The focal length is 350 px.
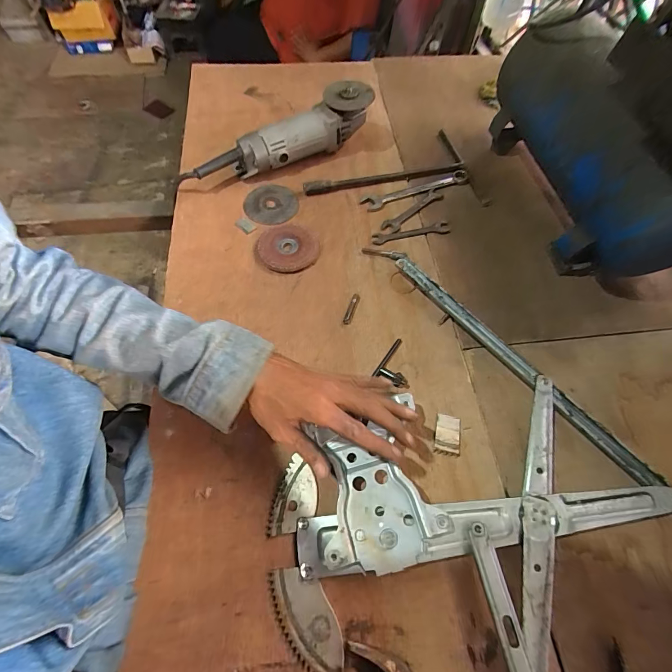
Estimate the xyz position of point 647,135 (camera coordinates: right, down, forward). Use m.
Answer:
(0.358, -0.230, 0.405)

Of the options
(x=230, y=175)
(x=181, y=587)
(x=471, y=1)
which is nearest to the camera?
(x=181, y=587)

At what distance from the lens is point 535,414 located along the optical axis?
0.403 m

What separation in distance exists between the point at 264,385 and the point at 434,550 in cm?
22.9

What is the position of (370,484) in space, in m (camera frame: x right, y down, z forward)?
(0.035, 0.153, 0.364)

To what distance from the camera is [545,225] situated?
0.568m

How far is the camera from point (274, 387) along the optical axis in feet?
1.109

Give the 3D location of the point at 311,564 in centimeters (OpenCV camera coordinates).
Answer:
(-2.3, 22.2, 34.3)

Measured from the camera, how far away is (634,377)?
1.477 ft

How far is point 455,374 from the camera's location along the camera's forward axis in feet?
1.465

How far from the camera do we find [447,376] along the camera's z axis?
443 mm

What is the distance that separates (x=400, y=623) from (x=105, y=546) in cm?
26.6

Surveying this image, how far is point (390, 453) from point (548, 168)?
48.7 cm

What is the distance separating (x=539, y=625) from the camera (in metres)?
0.313

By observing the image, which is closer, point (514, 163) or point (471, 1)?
point (514, 163)

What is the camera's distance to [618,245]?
44.9 centimetres

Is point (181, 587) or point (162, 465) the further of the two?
point (162, 465)

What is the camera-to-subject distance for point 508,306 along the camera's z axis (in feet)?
1.619

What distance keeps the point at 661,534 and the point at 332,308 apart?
0.436m

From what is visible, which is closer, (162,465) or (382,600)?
(382,600)

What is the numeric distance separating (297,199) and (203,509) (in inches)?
18.18

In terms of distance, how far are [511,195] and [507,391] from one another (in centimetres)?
35.8

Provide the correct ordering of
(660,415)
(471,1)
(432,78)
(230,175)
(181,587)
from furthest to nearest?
1. (471,1)
2. (432,78)
3. (230,175)
4. (660,415)
5. (181,587)
